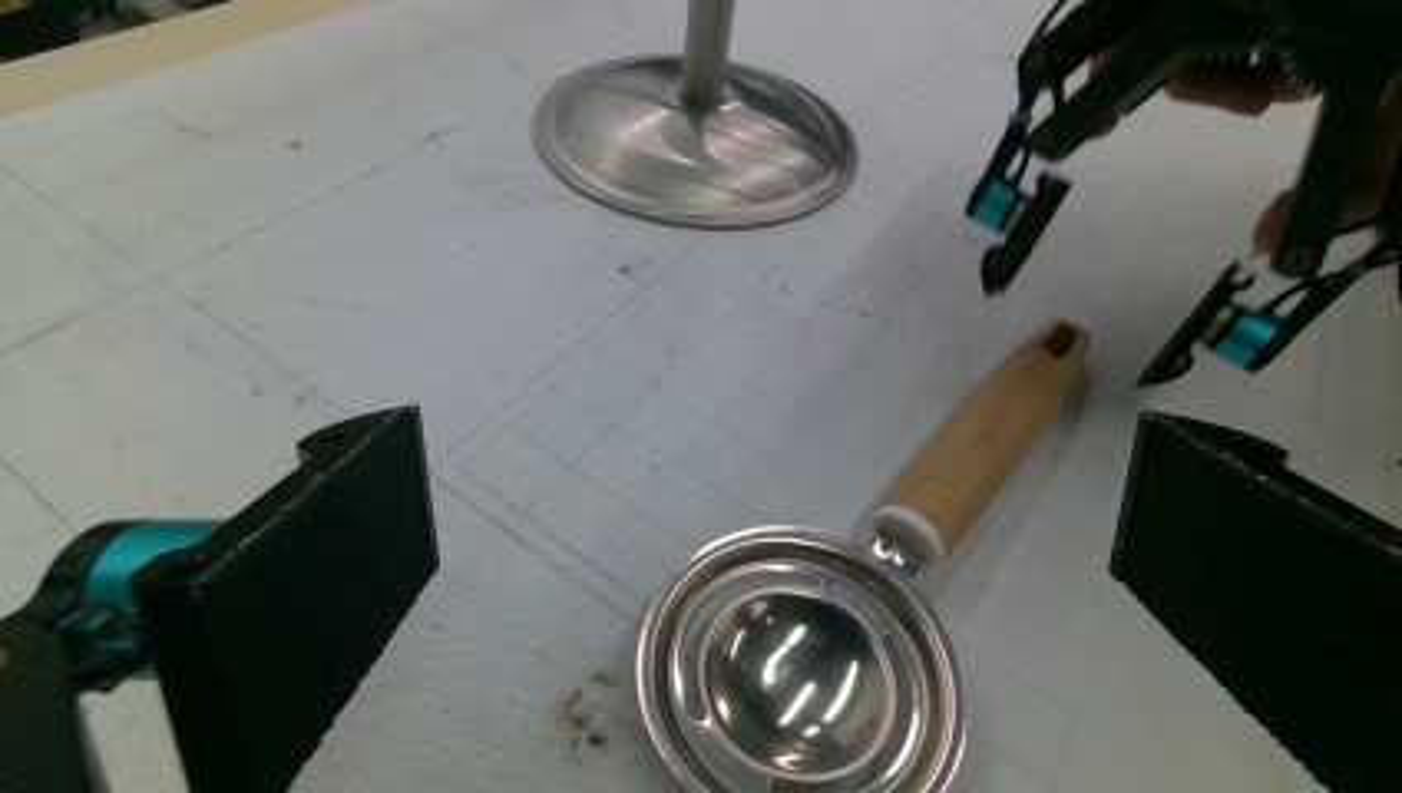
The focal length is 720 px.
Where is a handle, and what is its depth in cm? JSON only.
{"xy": [940, 493], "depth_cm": 18.8}
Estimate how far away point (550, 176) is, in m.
0.30
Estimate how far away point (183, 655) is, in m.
0.05
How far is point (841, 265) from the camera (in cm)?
28.0
